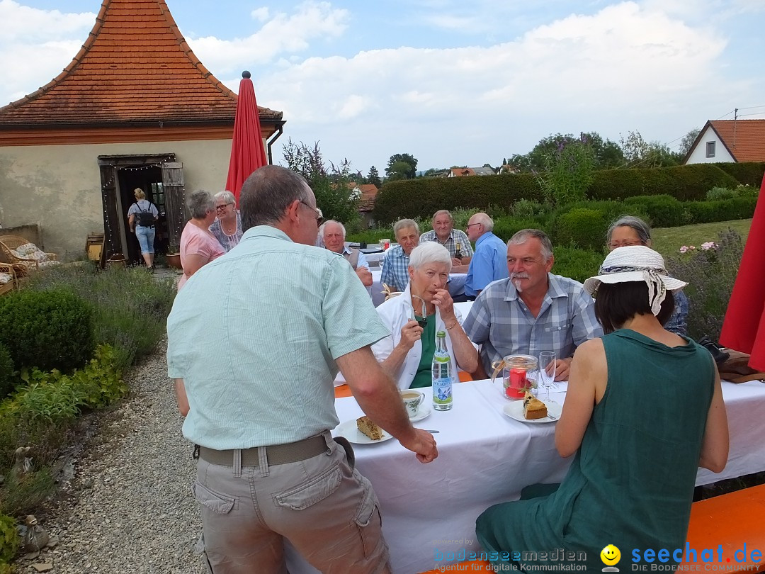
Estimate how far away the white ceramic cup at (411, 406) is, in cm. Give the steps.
Edges: (411, 389), (411, 419)
Real size ≈ 12.6 cm
Size in pixels = 419 − 389 = 30 px
Focal length ≈ 520 px
Depth = focal length × real size / size in pixels = 520 × 12.6 / 30 = 218.4 cm
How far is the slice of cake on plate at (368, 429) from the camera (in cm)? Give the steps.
Edges: (357, 419), (381, 439)
Real size ≈ 12.4 cm
Size in pixels = √((381 − 357)² + (439 − 419)²) = 31 px
Depth = focal length × real size / size in pixels = 520 × 12.4 / 31 = 208.0 cm
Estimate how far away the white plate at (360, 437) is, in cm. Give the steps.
Edges: (332, 431), (392, 438)
Real size ≈ 24.1 cm
Size in pixels = √((392 − 332)² + (438 − 431)²) = 60 px
Depth = focal length × real size / size in pixels = 520 × 24.1 / 60 = 208.9 cm
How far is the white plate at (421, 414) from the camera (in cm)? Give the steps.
Edges: (428, 407), (413, 422)
Real size ≈ 9.0 cm
Size in pixels = √((428 − 413)² + (422 − 407)²) = 21 px
Depth = focal length × real size / size in pixels = 520 × 9.0 / 21 = 222.9 cm
